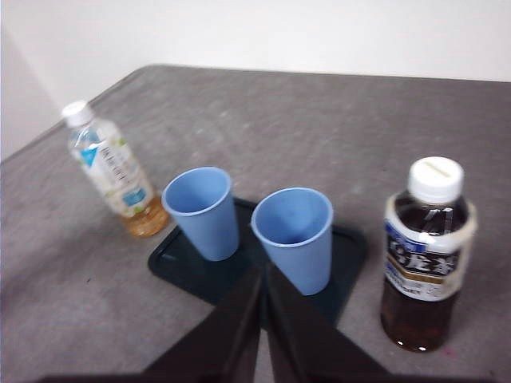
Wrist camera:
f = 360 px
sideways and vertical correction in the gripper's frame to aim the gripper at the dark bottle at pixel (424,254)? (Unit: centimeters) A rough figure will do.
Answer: Right 11 cm / down 6 cm.
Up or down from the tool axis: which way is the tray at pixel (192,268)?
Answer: Down.
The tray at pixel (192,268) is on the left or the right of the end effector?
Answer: Left.
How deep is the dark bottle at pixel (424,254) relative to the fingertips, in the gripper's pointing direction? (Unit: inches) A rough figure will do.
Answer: Approx. 5 in.
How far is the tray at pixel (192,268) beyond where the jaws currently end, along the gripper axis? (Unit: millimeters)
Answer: Approx. 298 mm.
